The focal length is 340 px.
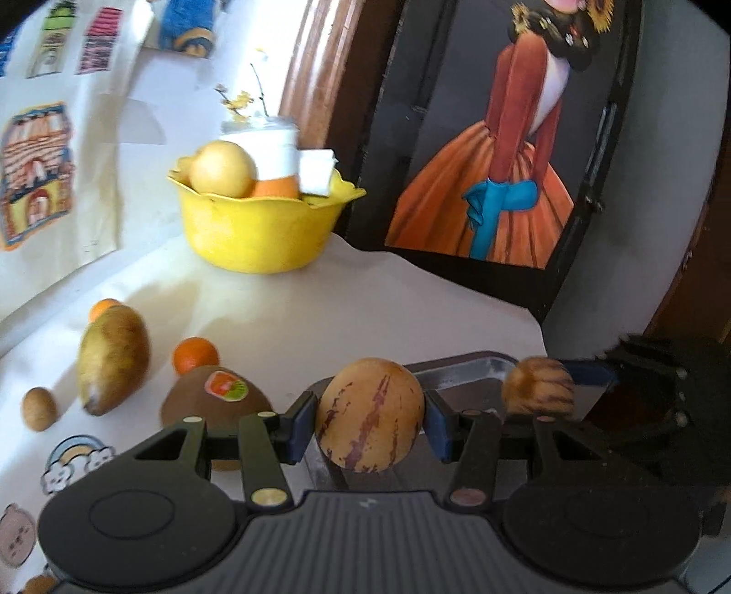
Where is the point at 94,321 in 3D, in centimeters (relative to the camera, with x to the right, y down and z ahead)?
(-17.5, 0.3, 16.4)

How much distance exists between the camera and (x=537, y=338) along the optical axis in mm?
393

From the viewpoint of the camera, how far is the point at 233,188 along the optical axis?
25.5 centimetres

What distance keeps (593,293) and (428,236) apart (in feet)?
2.67

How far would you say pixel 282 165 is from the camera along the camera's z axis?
0.30 m

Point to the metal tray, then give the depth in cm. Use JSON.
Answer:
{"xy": [461, 370], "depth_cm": 27.2}

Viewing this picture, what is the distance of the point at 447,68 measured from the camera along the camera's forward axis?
0.54m

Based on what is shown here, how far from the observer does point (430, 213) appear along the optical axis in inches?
29.22

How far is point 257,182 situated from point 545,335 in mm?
1460

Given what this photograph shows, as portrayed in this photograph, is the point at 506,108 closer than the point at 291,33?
No

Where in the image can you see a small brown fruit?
(39, 409)

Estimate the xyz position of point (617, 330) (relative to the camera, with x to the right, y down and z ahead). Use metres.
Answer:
(0.846, 0.045, 0.929)

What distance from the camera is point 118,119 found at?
208 mm

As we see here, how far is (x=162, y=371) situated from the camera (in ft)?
0.69

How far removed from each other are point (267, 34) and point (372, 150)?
0.33m

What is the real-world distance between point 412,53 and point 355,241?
425 millimetres

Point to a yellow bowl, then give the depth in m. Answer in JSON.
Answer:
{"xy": [260, 229], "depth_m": 0.285}

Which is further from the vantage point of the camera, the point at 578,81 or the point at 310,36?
the point at 578,81

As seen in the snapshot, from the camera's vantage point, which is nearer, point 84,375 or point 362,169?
point 84,375

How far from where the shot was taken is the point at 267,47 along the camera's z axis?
0.33 meters

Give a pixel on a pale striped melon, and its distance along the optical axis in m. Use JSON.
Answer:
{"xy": [370, 411], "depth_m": 0.125}

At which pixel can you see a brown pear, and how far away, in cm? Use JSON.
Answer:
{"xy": [111, 359], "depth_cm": 15.7}

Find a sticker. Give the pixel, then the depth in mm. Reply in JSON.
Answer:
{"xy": [228, 386], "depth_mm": 160}
